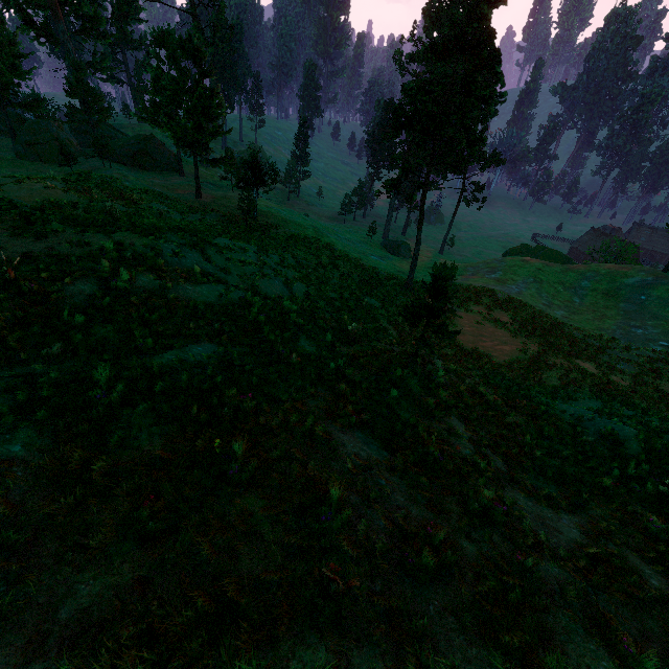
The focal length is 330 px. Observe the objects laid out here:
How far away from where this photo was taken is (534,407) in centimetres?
1266

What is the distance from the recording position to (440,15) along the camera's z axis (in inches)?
1850

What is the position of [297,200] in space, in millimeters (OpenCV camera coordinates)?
(-8736, -31623, 78750)

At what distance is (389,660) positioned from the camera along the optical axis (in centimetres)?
304

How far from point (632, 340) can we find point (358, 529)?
3738 cm

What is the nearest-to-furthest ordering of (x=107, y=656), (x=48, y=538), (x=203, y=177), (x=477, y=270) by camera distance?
1. (x=107, y=656)
2. (x=48, y=538)
3. (x=477, y=270)
4. (x=203, y=177)

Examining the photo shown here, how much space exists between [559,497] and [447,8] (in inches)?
2558

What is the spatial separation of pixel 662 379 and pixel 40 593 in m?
34.6

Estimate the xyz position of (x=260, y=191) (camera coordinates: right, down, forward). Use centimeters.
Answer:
(-1618, -3133, 7344)

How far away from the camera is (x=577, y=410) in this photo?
13602 millimetres

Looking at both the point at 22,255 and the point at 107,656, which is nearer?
the point at 107,656

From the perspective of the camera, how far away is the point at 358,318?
671 inches

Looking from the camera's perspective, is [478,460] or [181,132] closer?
[478,460]

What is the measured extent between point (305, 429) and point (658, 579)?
6.33 m

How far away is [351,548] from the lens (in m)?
3.83

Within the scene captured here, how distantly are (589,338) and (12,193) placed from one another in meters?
42.6

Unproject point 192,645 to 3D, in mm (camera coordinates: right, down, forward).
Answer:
(-1169, 2566, 2760)

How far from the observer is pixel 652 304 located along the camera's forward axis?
116ft

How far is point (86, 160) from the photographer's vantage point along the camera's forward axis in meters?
47.0

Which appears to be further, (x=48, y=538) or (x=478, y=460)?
(x=478, y=460)

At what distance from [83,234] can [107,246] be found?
2.63m

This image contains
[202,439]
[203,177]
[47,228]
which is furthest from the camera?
[203,177]

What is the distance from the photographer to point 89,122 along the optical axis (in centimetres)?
5300
